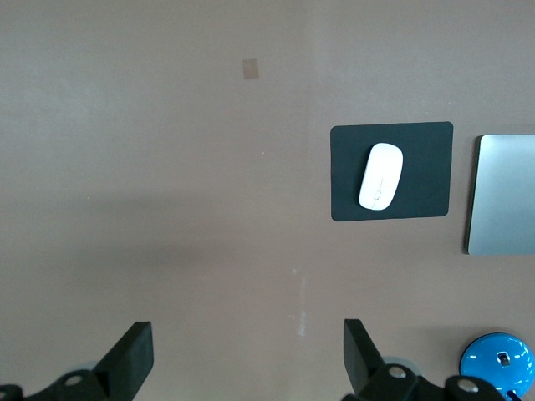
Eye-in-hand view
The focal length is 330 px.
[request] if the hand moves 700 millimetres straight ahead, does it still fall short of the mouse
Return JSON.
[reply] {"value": false}
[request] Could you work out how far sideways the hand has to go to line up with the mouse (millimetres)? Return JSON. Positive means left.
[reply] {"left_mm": -197}
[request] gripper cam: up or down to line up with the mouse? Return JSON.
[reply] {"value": "up"}
